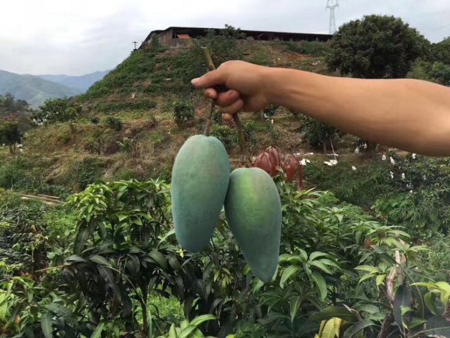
Prompt: What is the direct line distance between the spot at (206, 207) and the mango stem located at (235, 115)?
Response: 15 centimetres

Prompt: Does the spot at (169, 268) or the spot at (246, 204) sit farther from the camera?
Response: the spot at (169, 268)

Prompt: Does the mango stem located at (235, 115) fall at a range of less than 45 centimetres from the camera? True or false?
Response: false

